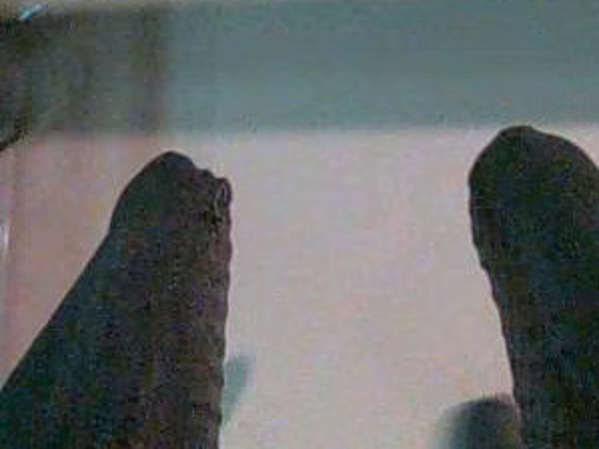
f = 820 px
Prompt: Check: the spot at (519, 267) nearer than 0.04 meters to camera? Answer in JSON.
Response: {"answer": false}

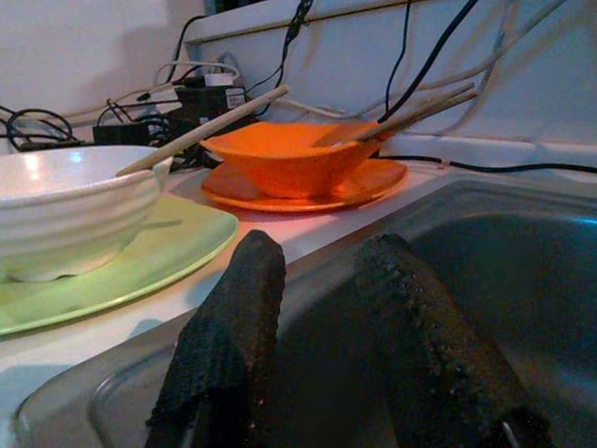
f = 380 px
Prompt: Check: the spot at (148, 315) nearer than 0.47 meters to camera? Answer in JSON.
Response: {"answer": true}

